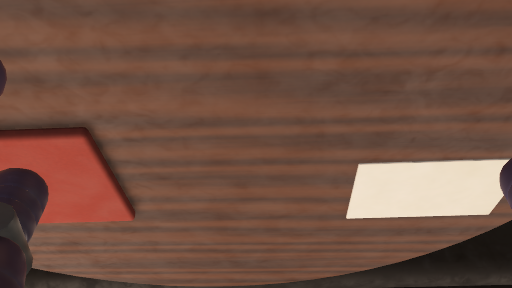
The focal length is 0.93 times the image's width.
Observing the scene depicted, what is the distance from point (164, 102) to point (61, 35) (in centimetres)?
12.3

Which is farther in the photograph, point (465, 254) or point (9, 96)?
point (465, 254)

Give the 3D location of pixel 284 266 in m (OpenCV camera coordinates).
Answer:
(0.055, 0.236, 0.919)

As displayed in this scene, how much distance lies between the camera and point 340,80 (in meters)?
0.48

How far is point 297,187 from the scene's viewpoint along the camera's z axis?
66.4 cm

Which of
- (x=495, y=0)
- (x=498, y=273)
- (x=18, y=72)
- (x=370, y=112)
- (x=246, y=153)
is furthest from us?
(x=498, y=273)

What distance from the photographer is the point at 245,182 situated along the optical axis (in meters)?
0.65

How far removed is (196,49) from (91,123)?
17.3cm

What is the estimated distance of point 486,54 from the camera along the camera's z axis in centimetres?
45.4

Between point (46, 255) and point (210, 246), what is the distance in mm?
303

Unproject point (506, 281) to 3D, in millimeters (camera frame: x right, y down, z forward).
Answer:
(582, 320, 1106)

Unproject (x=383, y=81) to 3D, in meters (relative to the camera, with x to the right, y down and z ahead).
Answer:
(0.130, -0.064, 0.484)

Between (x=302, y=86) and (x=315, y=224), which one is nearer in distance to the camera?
(x=302, y=86)

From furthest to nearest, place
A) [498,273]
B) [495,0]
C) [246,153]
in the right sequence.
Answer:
[498,273] > [246,153] > [495,0]

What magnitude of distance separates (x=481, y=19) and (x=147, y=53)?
11.95 inches

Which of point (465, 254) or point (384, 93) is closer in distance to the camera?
point (384, 93)

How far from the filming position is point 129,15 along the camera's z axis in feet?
1.35

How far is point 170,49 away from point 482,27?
28.4cm

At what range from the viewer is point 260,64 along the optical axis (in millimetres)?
463

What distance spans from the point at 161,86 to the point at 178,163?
0.15 m

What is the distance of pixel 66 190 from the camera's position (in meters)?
0.63

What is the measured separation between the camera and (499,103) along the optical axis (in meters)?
0.52

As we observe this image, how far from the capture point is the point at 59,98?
503 mm
